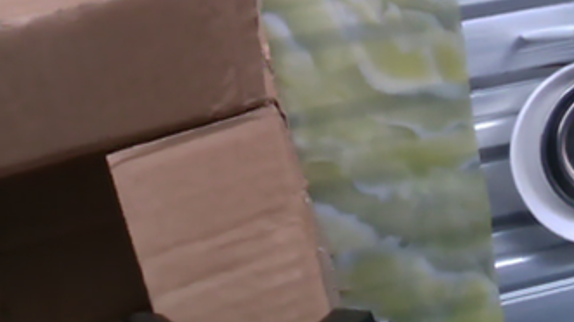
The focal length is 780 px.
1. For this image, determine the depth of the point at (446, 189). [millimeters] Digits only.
435
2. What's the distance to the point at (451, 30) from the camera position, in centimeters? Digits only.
42.5
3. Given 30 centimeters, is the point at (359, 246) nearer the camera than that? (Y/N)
N
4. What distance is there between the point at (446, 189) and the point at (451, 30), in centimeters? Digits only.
8.7
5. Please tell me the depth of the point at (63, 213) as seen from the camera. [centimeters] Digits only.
36.9
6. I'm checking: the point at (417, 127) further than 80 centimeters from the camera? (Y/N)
N
